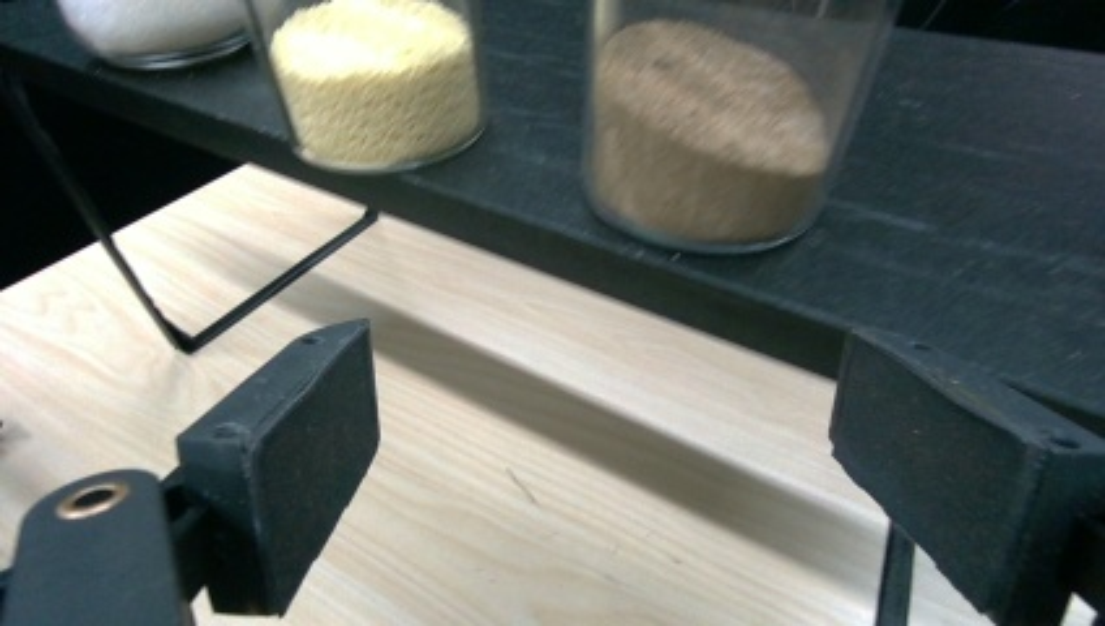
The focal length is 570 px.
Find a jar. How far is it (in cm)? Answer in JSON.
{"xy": [725, 79], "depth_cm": 10.8}
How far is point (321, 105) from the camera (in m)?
0.142
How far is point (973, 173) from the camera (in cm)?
15.1
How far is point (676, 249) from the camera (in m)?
0.128
